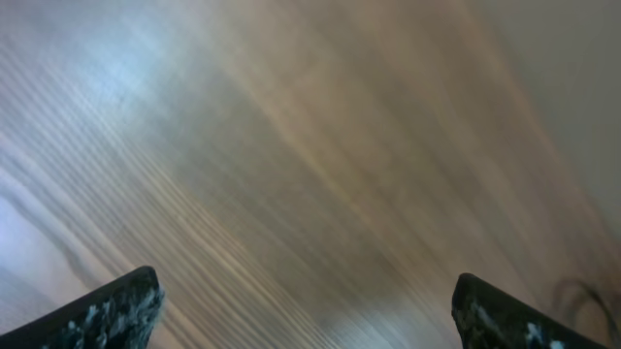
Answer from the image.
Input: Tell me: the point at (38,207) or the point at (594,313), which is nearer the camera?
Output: the point at (38,207)
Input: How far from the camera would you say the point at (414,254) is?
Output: approximately 44.1 centimeters
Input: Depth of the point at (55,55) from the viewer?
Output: approximately 29.5 centimeters
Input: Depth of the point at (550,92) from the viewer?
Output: approximately 52.4 centimeters
